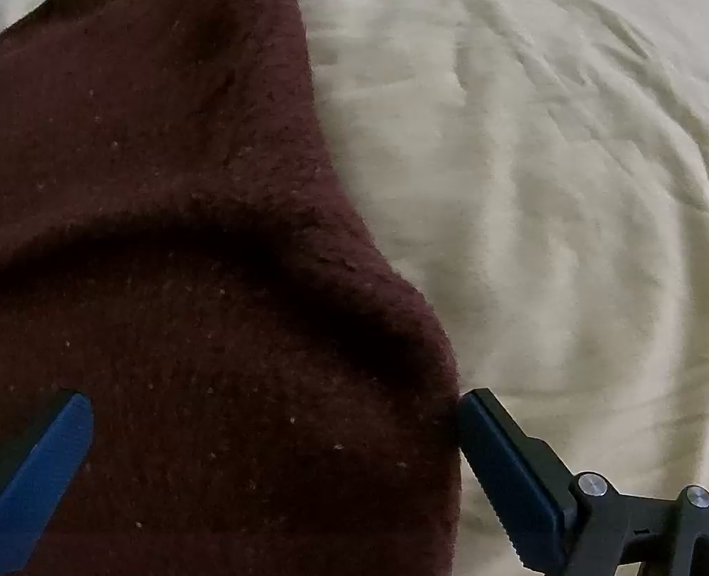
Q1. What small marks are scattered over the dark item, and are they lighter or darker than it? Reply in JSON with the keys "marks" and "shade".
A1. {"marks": "small specks", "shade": "lighter"}

Q2. If I'm looking through this camera, how far away is the dark maroon sweater at (118,234)? Tell me briefly.
A2. Maybe 140 mm.

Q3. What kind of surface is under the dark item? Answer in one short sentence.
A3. It is lying on a wrinkled, pale cream or yellowish cloth that looks like a bedsheet.

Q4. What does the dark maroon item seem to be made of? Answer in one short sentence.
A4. It seems to be made of a soft, fuzzy fabric.

Q5. What's the camera depth reading for the point at (19,394)? Tell me briefly.
A5. Roughly 129 mm from the viewpoint.

